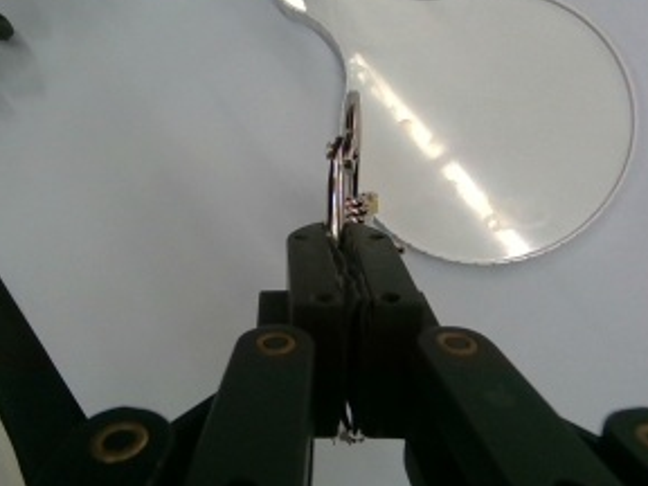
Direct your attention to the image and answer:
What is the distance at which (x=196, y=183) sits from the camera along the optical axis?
33.2cm

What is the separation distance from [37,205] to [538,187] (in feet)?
1.124

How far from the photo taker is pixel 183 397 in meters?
0.331

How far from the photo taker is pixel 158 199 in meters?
0.336

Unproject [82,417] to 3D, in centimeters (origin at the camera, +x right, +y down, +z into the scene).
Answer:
(-21.2, 15.3, 41.6)

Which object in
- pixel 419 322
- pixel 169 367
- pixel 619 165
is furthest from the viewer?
pixel 169 367

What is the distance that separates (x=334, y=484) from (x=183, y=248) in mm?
185

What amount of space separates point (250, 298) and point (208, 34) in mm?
185

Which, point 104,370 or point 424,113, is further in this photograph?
point 104,370

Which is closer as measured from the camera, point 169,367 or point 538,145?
point 538,145

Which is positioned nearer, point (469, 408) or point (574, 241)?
point (469, 408)

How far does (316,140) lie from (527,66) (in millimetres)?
135

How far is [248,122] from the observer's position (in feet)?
1.078

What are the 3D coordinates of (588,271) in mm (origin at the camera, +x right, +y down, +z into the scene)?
(157, 17, 302)

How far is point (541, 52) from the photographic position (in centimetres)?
29.7

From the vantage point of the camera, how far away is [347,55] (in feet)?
1.018

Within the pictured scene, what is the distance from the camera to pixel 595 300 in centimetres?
30.1

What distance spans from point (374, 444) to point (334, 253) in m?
0.237

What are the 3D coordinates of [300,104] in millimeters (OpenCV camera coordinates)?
(-16, -92, 324)

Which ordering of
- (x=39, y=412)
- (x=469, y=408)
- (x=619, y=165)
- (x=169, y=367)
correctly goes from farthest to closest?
1. (x=39, y=412)
2. (x=169, y=367)
3. (x=619, y=165)
4. (x=469, y=408)

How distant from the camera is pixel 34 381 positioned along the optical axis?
41.8 centimetres

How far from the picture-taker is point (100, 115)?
0.342m

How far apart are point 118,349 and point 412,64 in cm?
27.6
